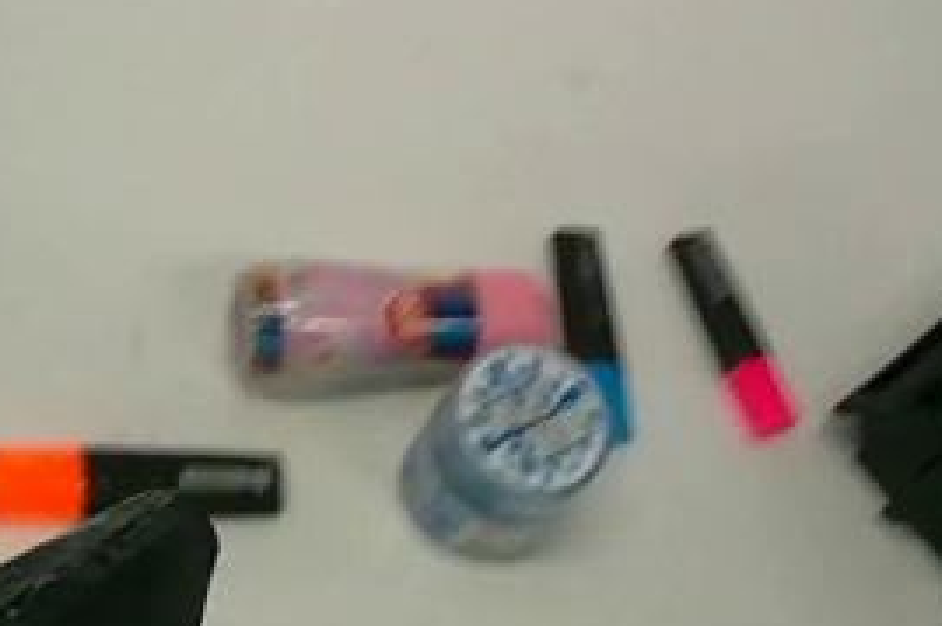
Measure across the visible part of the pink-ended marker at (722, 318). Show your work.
Physical size ≈ 10.6 cm
Opposite edges: (682, 235), (779, 433)
Size in pixels = √((779 - 682)² + (433 - 235)²) = 220 px
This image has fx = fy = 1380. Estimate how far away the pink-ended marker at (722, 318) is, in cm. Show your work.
Distance from the camera = focal length · physical size / size in pixels = 1380 · 10.6 / 220 = 66.5 cm
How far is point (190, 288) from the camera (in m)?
0.554
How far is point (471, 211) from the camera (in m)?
0.627
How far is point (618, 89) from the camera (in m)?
0.697
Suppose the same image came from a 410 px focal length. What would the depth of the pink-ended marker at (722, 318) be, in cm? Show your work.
Distance from the camera = focal length · physical size / size in pixels = 410 · 10.6 / 220 = 19.8 cm
